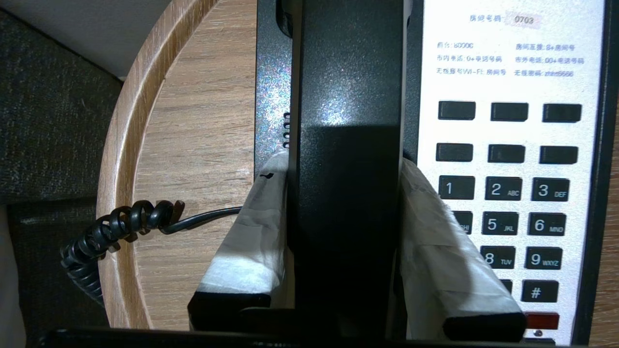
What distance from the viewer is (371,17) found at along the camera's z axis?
9.1 cm

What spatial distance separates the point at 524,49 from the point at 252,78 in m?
0.14

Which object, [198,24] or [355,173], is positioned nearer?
[355,173]

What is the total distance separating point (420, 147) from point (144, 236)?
0.16 m

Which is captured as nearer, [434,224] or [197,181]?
[434,224]

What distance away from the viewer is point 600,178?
0.15 meters

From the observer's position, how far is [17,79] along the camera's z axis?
417mm

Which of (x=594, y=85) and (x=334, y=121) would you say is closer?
(x=334, y=121)

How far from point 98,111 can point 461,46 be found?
0.64 metres

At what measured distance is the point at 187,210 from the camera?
6.98 inches

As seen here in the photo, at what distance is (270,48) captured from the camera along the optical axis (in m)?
0.15

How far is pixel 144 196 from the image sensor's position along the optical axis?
17.7 centimetres

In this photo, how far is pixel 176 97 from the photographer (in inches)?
7.09

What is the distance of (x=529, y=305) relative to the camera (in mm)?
151

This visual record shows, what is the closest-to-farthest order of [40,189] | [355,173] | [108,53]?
[355,173], [40,189], [108,53]

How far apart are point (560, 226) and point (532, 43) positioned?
8.8 cm

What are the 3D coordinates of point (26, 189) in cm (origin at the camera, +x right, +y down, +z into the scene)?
(-38.0, 1.5, 42.1)

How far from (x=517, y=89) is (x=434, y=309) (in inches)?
5.23

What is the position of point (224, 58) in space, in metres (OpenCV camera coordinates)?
(-0.048, -0.068, 0.178)

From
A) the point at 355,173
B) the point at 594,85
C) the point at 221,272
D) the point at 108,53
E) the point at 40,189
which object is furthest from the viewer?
the point at 108,53

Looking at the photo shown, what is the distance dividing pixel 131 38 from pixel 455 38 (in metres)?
0.55

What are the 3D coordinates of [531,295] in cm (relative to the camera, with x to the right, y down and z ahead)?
(10.8, 5.7, 15.1)

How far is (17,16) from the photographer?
1.387 feet
